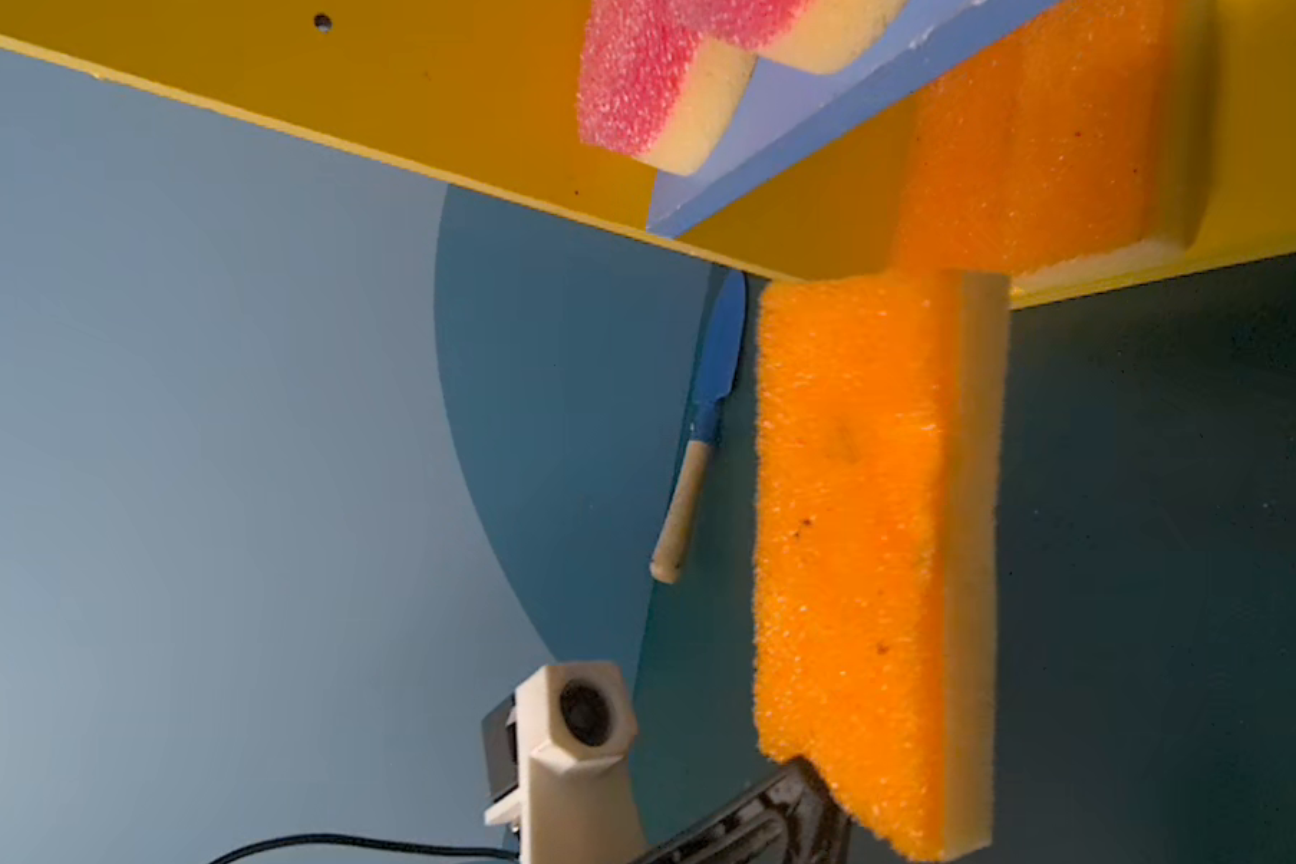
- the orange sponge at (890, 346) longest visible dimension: 11.5 cm
